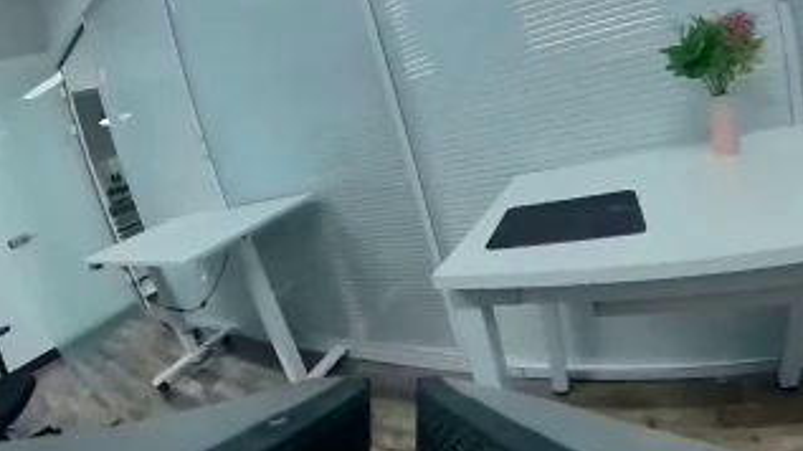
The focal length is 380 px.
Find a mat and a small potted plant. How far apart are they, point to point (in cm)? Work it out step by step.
Mat: pixel (568, 221), depth ≈ 65.5 cm
Small potted plant: pixel (715, 67), depth ≈ 62.0 cm
Gap in the image plane ≈ 44.3 cm
Depth gap = 65.5 - 62.0 = 3.5 cm
Straight-line distance = sqrt(gap in the image plane^2 + depth gap^2) = sqrt(44.3^2 + 3.5^2) = 44.4 cm
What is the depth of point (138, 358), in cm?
218.7
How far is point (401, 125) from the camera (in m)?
1.242
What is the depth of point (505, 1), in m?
1.002
